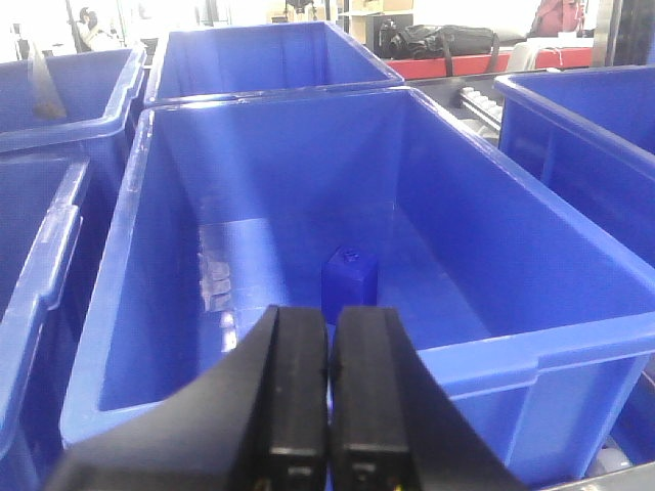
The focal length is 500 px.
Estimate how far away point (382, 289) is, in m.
0.578
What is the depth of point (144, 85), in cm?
69.8
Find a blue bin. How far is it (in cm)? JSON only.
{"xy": [223, 63], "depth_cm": 105.7}
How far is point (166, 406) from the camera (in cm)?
7.7
